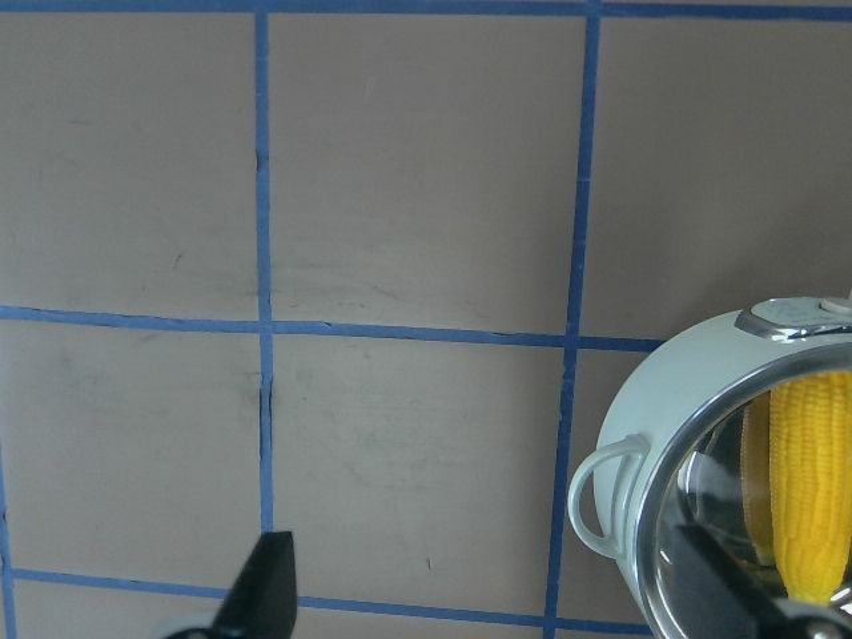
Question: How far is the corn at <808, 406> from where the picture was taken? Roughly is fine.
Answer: Estimated at 15 in.

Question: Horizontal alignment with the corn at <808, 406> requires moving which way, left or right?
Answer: Pretty sure it's right.

